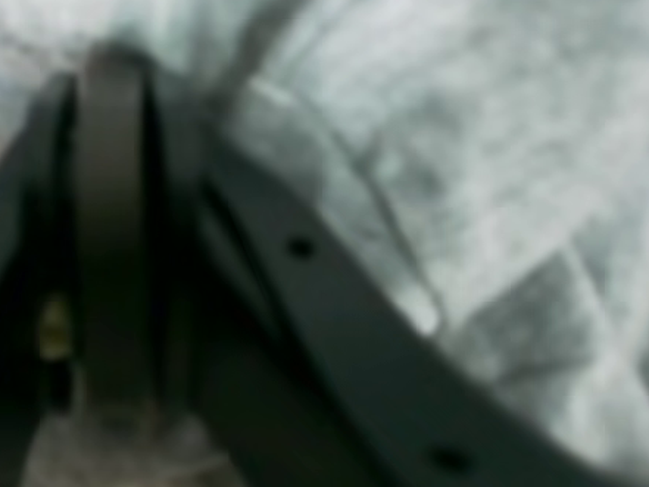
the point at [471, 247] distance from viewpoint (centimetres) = 11.1
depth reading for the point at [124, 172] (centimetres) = 8.9
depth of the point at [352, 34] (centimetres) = 10.7
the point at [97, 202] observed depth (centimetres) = 8.8
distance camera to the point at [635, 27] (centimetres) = 11.0
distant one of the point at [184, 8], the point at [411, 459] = point at [184, 8]
